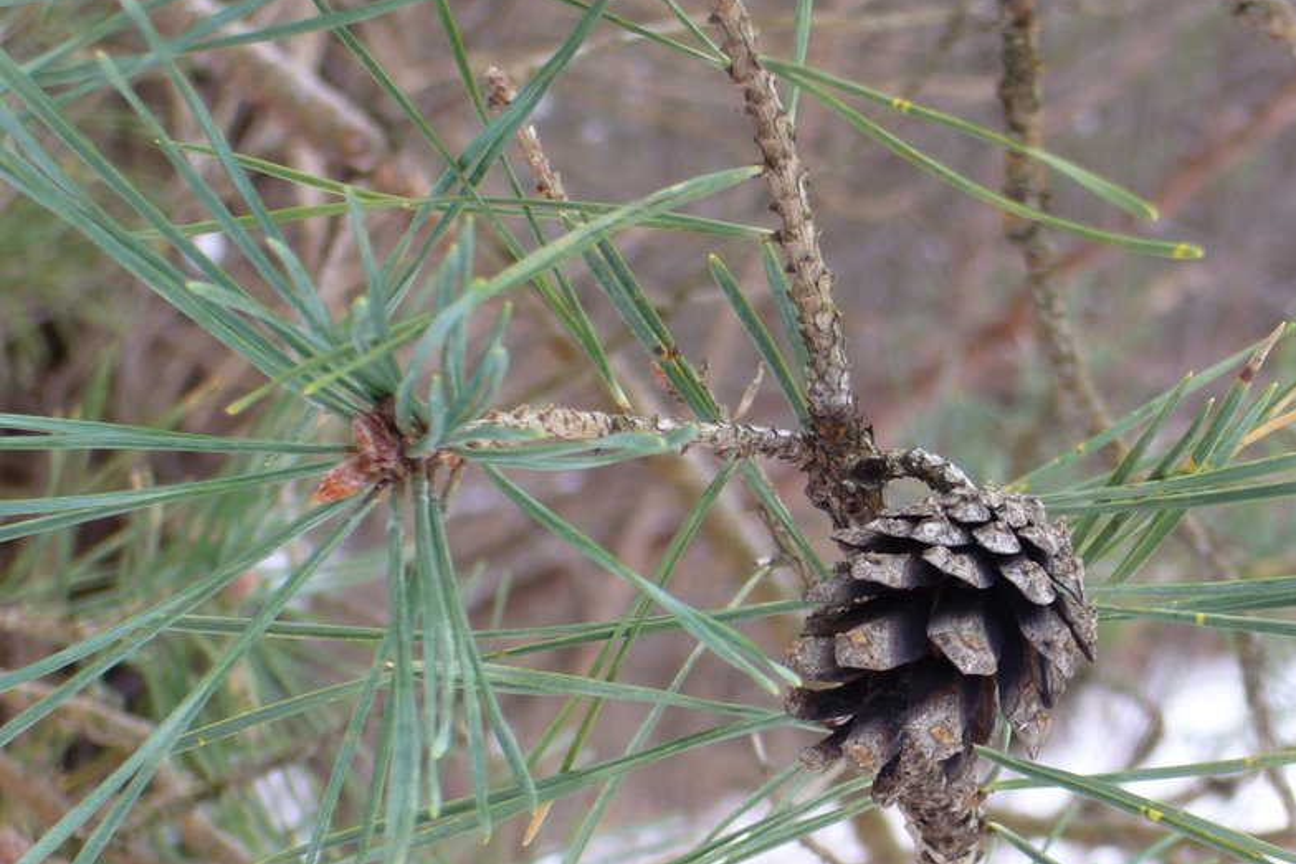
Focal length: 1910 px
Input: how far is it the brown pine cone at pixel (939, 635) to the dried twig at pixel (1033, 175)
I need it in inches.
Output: About 5.3 inches, straight-line.
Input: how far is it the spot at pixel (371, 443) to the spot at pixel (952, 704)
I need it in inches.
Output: About 2.7 inches, straight-line.
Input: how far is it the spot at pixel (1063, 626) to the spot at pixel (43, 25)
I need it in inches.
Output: About 12.5 inches, straight-line.
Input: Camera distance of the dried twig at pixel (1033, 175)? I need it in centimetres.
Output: 31.8 centimetres.
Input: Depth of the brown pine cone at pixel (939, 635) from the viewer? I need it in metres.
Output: Maybe 0.205 metres.
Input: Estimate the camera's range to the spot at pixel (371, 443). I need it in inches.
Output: About 7.8 inches from the camera.
